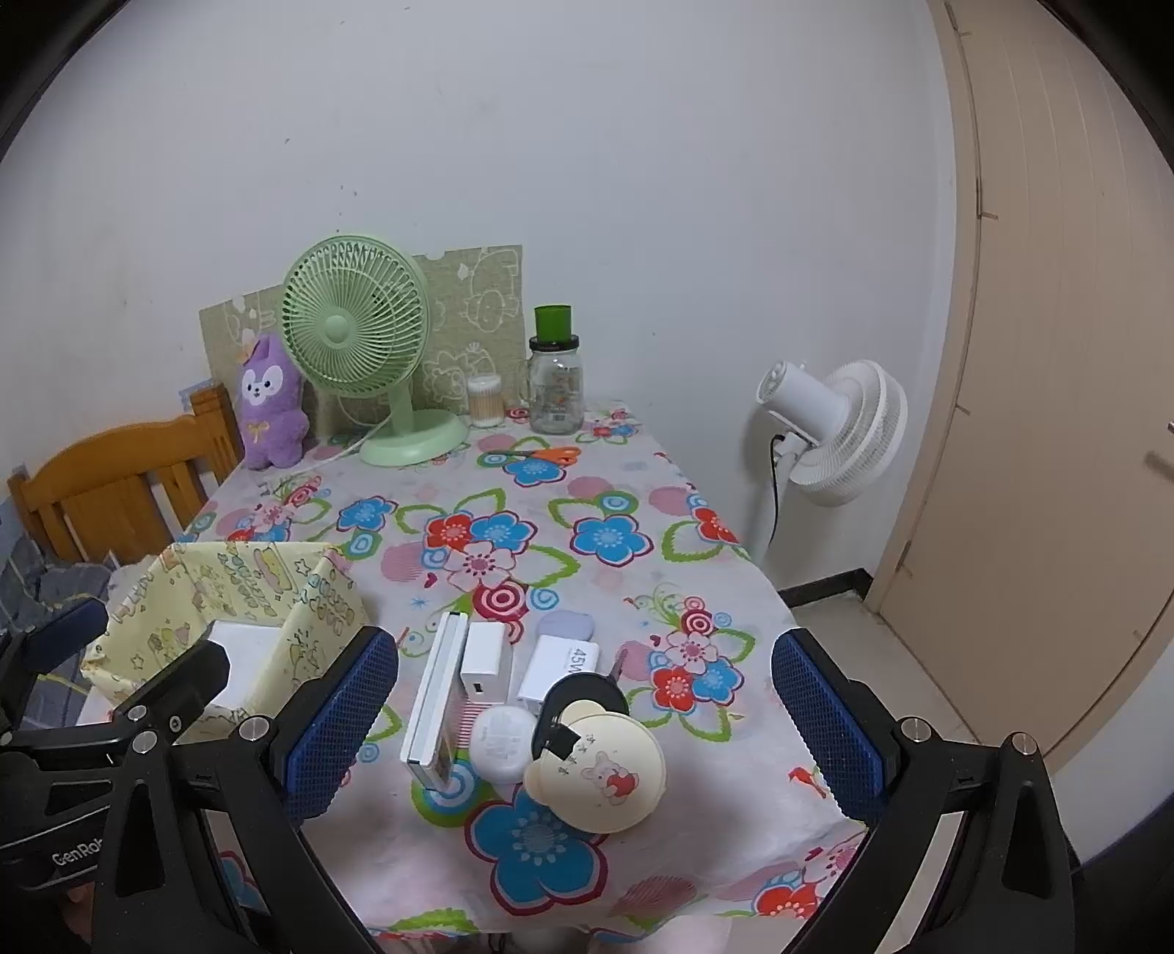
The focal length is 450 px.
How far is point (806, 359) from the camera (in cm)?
84.0
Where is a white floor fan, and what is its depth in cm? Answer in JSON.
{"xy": [833, 434], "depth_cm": 69.9}
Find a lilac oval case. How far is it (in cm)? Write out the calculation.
Pixel: (563, 626)
Opposite edges: (540, 621), (593, 627)
Span in pixels = √((593 - 540)² + (627 - 621)²) = 53 px
Actual span ≈ 4.2 cm
Distance from the camera = focal length · actual span / span in pixels = 450 · 4.2 / 53 = 35.7 cm
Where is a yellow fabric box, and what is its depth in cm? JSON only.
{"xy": [243, 580], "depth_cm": 29.1}
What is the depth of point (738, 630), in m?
0.34
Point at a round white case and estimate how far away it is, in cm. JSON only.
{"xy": [503, 742], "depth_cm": 24.3}
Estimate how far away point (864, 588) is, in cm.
127.7
